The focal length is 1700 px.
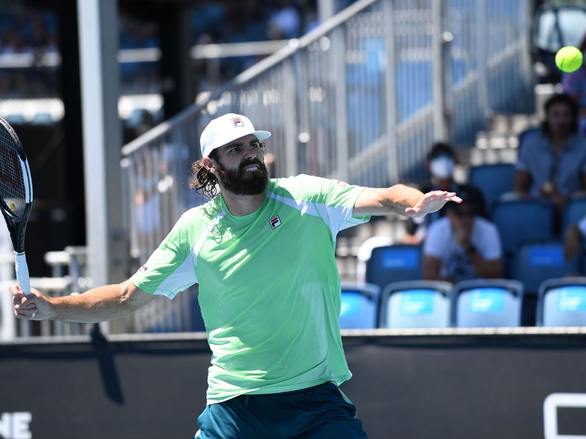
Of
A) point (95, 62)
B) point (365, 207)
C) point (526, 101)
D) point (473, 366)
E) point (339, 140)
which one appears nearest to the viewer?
point (365, 207)

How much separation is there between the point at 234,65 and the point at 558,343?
17416 millimetres

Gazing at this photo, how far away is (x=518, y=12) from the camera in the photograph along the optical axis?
66.4 ft

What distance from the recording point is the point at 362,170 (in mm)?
17279

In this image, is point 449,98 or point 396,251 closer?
point 396,251

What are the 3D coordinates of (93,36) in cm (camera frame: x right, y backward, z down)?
(-165, -1411, -151)

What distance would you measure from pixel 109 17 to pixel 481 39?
590 cm

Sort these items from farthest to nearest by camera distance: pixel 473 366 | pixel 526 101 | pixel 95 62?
pixel 526 101 → pixel 95 62 → pixel 473 366

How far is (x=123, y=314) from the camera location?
813cm

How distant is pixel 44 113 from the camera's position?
2734 cm

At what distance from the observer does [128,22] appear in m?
34.9

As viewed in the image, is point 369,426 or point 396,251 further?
point 396,251

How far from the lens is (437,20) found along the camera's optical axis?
17.9 metres

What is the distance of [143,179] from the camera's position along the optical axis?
15106 mm

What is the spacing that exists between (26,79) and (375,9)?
1115 cm

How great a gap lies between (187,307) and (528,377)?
4891 mm

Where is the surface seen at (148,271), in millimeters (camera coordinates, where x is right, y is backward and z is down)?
(-691, -8127, 246)

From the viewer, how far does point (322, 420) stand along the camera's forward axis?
7.46 meters

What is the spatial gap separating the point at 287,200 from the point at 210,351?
393cm

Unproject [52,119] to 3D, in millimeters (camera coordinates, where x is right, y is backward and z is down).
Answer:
(-3820, -27043, -1588)

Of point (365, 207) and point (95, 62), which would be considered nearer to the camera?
point (365, 207)

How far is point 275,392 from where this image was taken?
7.57 meters

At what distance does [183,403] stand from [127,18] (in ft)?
77.8
